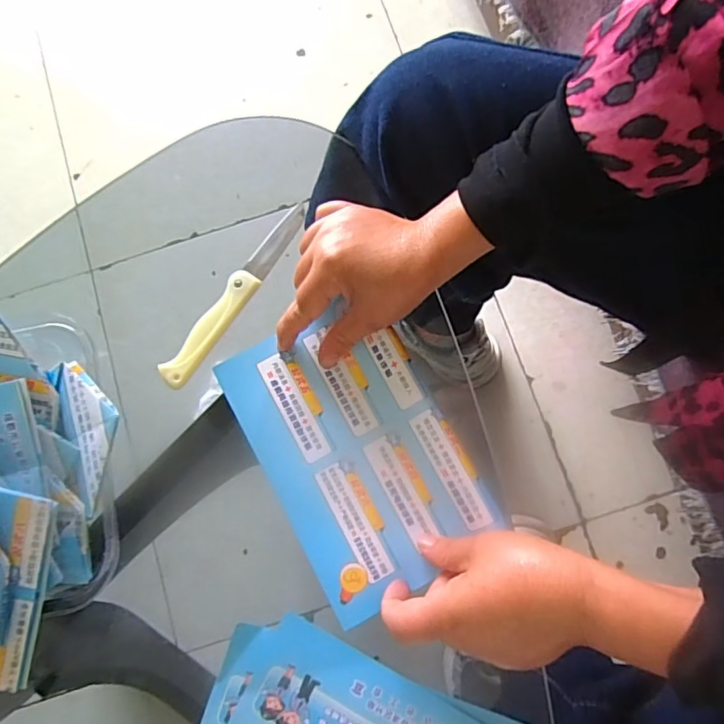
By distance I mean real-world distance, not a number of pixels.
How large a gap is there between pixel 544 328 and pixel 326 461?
0.54 meters

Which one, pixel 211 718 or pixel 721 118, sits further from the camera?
pixel 211 718

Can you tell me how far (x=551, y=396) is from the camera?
78.8 centimetres

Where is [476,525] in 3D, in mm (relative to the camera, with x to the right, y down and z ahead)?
(77, 110, 354)

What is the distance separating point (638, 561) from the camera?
0.73 meters

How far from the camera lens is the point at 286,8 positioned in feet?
3.12

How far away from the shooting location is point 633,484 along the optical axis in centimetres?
76.1

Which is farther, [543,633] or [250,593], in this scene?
[250,593]

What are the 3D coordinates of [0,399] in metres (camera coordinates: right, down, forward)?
(-0.238, 0.025, 0.347)

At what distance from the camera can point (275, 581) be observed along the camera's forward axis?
0.77m

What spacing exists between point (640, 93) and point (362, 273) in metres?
0.18

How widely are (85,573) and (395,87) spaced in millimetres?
394

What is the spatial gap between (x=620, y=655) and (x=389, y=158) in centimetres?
34.3

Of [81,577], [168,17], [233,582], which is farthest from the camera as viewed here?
[168,17]

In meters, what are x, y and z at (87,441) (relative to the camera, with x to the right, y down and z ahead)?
(-0.184, 0.053, 0.353)

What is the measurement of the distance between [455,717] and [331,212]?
0.36 meters

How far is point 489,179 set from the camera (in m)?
0.33

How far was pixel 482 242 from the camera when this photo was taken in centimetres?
33.7

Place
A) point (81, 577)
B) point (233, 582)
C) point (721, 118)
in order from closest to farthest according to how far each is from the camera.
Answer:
1. point (721, 118)
2. point (81, 577)
3. point (233, 582)

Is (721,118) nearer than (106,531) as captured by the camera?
Yes

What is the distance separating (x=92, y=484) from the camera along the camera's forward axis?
348 mm

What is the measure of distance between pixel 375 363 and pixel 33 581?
255 mm

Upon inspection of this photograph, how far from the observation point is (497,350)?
2.618 ft
